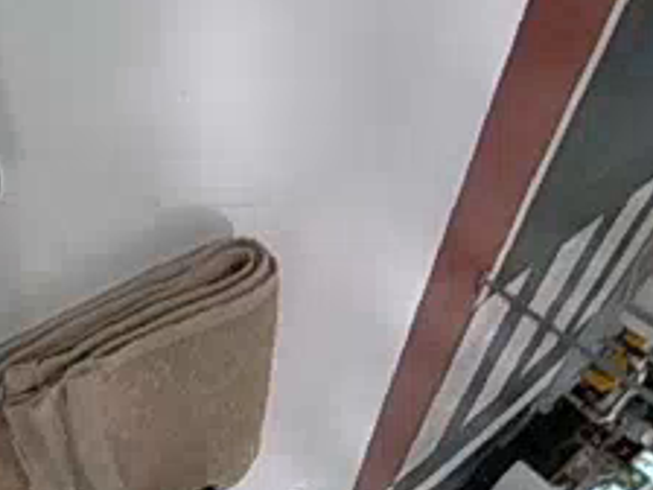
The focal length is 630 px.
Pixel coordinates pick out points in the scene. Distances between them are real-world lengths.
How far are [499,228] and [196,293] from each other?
10.552 feet

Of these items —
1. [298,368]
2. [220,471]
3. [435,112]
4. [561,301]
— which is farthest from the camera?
[561,301]

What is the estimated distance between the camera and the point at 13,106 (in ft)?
0.706

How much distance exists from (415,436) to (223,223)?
15.718ft

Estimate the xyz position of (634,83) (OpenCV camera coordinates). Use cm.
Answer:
(152.2, -81.2, 351.8)

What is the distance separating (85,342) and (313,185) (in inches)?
6.63

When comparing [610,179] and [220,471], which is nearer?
[220,471]

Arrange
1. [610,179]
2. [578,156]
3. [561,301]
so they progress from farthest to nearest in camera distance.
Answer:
1. [561,301]
2. [610,179]
3. [578,156]

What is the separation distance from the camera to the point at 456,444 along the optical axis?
6.232 metres

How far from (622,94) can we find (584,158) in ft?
1.192

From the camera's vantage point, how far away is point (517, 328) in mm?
5070

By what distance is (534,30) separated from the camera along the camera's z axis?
7.827 feet

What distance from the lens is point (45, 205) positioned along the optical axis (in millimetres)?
248

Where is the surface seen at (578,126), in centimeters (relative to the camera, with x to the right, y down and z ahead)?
(119.3, -56.7, 332.2)

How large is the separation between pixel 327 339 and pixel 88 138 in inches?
12.82

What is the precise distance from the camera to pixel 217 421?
14.53 inches

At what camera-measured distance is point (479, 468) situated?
8441 mm

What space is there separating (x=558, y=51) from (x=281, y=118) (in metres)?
2.550

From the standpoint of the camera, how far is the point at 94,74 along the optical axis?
9.19 inches

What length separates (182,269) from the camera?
32.5 centimetres

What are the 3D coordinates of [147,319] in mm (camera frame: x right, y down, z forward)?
(-88, 37, 300)

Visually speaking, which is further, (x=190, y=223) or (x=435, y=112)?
(x=435, y=112)
